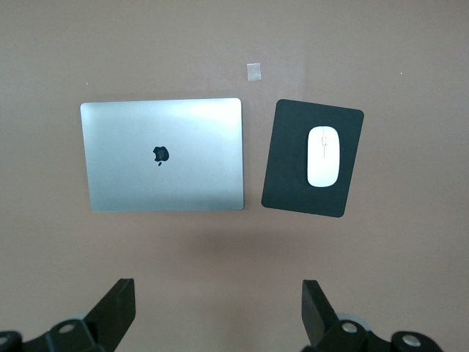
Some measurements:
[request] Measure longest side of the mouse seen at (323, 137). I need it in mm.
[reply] About 110 millimeters.
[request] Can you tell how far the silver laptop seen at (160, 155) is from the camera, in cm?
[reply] Roughly 53.7 centimeters.
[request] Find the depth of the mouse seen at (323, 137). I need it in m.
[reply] About 0.510 meters from the camera.
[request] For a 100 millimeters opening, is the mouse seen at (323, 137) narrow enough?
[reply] yes
